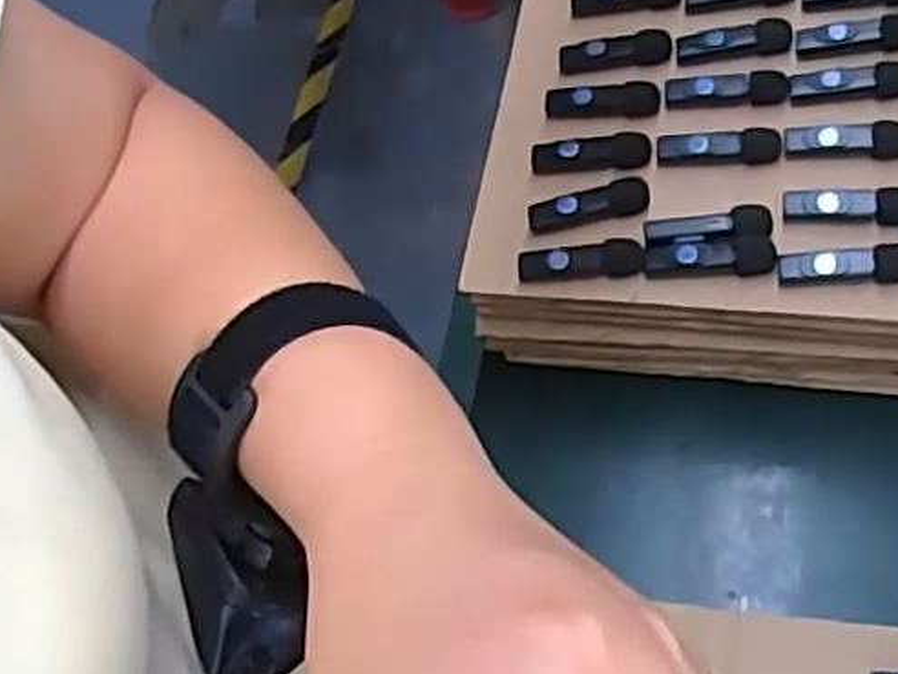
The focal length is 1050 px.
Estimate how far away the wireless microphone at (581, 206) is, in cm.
56.2
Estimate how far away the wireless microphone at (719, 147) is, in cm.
56.8
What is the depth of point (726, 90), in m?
0.58
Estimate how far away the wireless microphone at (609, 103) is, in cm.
59.7
